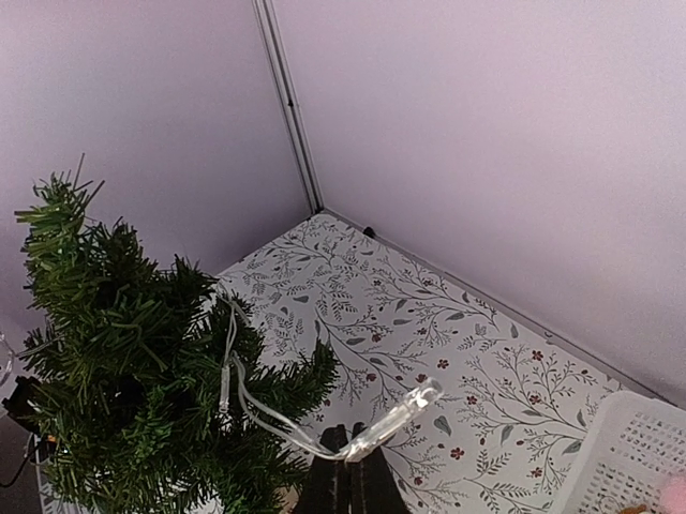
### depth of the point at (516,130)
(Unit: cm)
40.6

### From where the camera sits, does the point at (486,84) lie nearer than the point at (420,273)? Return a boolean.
True

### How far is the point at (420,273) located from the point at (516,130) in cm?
33.4

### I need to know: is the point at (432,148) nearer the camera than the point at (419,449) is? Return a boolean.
False

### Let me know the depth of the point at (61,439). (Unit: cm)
16.4

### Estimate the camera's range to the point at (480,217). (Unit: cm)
53.8

